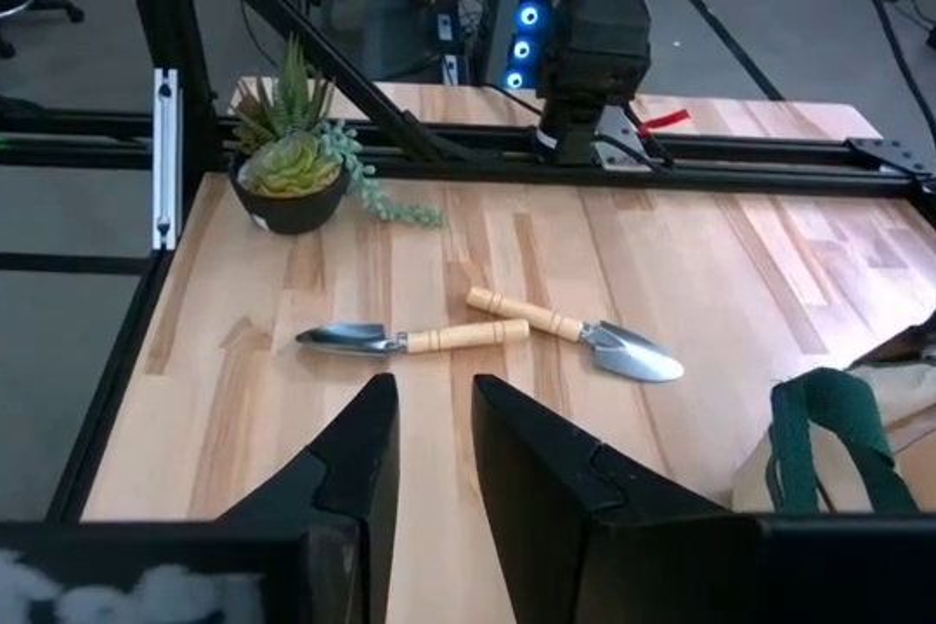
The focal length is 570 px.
Along the gripper's pointing direction, the trowels at (380, 338) lies ahead of the fingertips by 29.1 cm.
The left/right gap between the gripper fingers and the trowels at (380, 338) measures 2.0 cm to the left.
